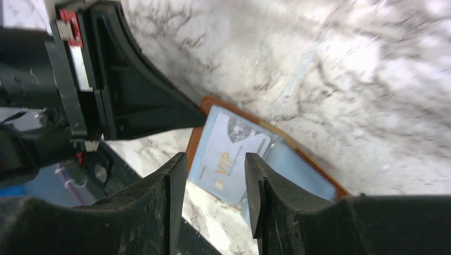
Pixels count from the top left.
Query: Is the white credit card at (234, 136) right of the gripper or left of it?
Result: Right, as far as I can tell.
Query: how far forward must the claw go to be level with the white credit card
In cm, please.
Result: Roughly 5.2 cm ahead of the tips.
